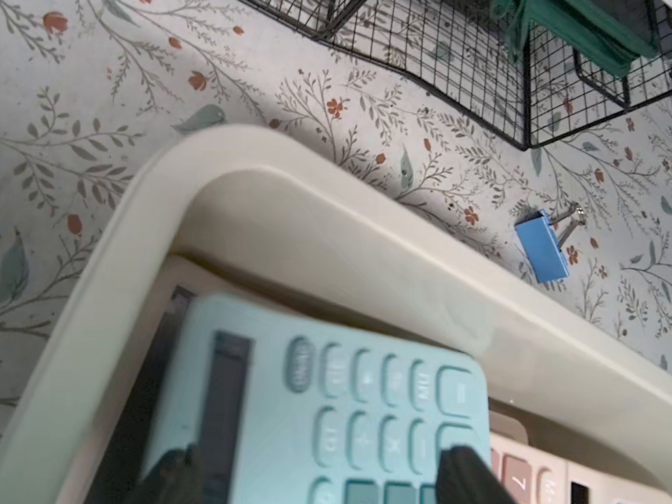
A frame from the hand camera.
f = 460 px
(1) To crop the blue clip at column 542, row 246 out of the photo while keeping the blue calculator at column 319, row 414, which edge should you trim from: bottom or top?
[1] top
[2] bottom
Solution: [1] top
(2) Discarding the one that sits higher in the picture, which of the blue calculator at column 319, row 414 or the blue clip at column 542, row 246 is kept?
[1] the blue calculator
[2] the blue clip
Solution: [1] the blue calculator
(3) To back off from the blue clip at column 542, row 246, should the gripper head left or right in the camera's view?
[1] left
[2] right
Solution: [1] left
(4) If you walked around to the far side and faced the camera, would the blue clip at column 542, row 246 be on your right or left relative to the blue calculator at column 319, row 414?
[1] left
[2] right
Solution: [1] left
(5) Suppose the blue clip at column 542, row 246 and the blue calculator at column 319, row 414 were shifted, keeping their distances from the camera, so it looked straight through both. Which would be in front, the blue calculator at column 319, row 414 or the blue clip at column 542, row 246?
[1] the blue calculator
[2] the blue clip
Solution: [1] the blue calculator
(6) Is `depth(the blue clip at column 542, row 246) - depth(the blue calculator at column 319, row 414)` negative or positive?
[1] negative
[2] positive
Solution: [2] positive
